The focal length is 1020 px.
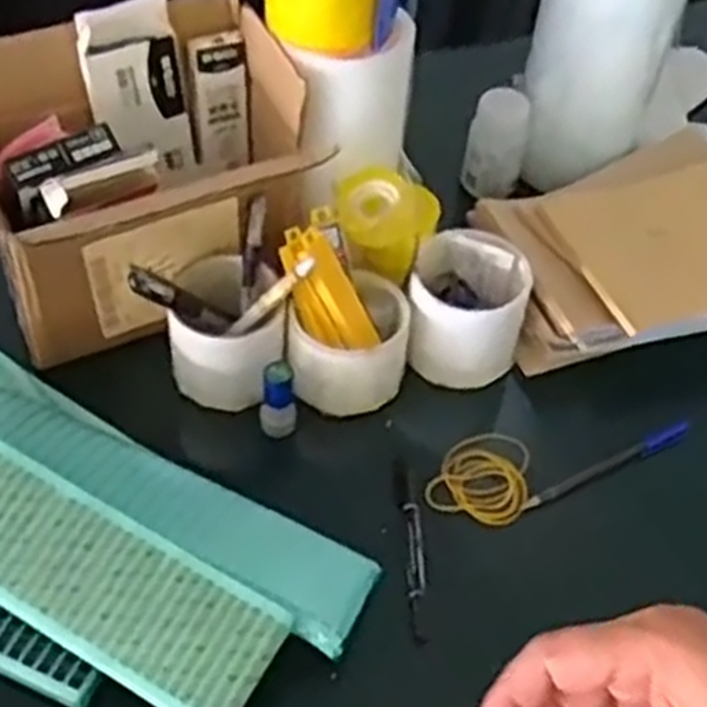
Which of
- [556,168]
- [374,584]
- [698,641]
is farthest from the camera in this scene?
[556,168]

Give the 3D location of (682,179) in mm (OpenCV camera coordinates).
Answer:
(250, -132, 778)

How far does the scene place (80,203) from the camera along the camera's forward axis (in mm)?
653

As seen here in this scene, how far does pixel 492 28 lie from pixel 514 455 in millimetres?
1255

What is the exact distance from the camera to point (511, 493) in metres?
0.695

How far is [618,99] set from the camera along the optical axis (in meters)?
0.827

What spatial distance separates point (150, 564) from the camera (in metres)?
0.593

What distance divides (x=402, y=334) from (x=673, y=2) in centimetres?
34.1

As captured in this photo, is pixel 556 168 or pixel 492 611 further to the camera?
pixel 556 168

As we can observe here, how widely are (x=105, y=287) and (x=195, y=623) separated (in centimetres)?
25.4

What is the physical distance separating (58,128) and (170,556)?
0.296m

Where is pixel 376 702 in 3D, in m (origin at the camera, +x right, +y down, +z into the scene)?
(0.014, 0.208, 0.606)

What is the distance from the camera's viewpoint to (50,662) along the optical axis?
58.0 centimetres

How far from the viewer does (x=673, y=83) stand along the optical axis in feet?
3.386

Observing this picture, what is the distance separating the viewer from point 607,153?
875 mm

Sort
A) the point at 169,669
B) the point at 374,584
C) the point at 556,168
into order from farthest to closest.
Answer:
1. the point at 556,168
2. the point at 374,584
3. the point at 169,669

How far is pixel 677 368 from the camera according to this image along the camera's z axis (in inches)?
34.99

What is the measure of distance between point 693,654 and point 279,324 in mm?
426

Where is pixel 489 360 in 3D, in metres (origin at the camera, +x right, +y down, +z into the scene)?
(0.098, 0.005, 0.736)

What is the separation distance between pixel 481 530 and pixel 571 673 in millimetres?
313

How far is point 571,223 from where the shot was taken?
0.790 metres

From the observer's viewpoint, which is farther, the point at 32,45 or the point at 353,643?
the point at 32,45

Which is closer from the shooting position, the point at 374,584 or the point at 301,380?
the point at 374,584
